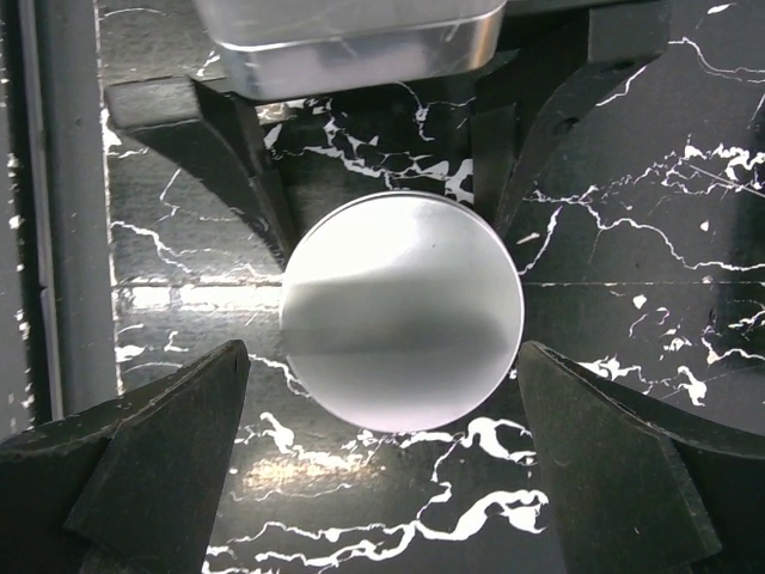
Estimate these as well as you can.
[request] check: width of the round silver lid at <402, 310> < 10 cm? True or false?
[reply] True
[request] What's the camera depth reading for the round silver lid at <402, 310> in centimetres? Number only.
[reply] 15.5
